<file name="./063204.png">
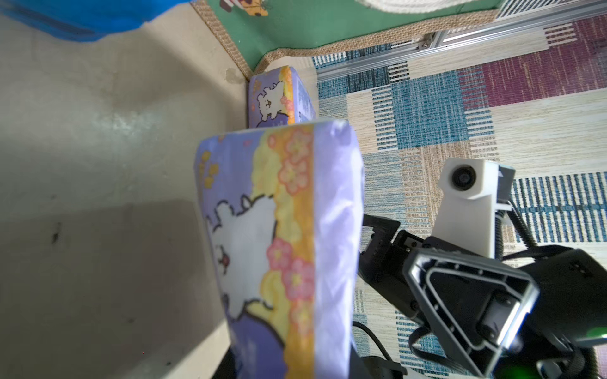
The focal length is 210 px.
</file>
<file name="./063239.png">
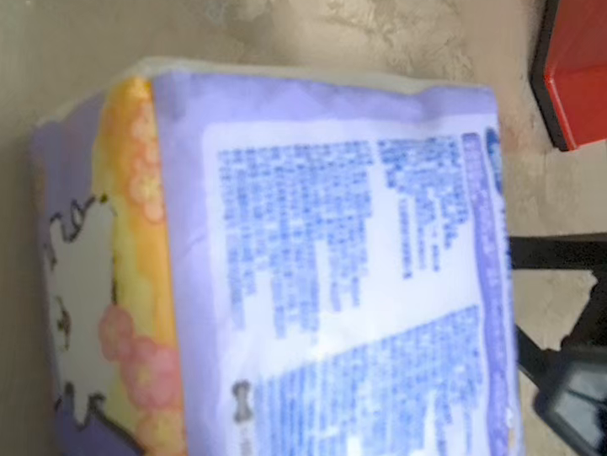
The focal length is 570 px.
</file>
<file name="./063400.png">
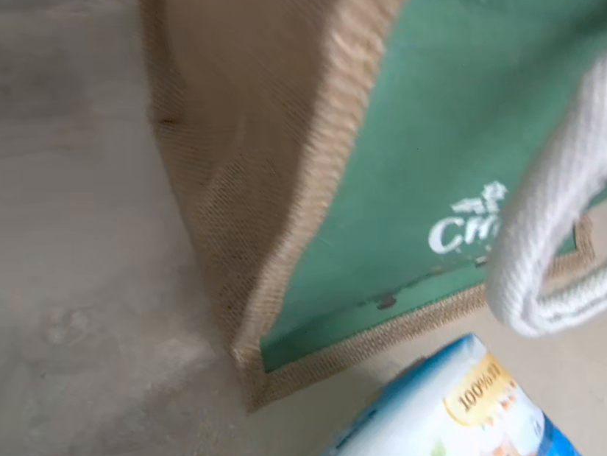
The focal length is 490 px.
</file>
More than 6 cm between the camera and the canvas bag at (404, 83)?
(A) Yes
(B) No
A
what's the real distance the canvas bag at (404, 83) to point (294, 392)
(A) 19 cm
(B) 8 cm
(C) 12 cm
A
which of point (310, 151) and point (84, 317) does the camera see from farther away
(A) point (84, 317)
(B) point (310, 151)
A
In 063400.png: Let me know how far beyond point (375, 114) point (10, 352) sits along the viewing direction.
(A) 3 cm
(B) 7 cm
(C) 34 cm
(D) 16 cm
D
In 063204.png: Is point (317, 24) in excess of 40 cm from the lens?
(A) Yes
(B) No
B
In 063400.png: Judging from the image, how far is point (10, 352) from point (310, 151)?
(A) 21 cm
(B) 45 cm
A
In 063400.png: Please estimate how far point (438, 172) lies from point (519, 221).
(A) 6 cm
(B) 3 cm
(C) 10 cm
B
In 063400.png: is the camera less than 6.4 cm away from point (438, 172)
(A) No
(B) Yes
A
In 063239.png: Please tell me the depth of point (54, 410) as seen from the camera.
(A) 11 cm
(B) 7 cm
A
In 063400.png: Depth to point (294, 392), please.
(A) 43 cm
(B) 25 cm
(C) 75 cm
B
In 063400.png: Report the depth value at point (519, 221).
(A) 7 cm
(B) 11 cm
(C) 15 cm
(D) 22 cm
B
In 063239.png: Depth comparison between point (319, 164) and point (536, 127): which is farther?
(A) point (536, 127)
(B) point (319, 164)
A
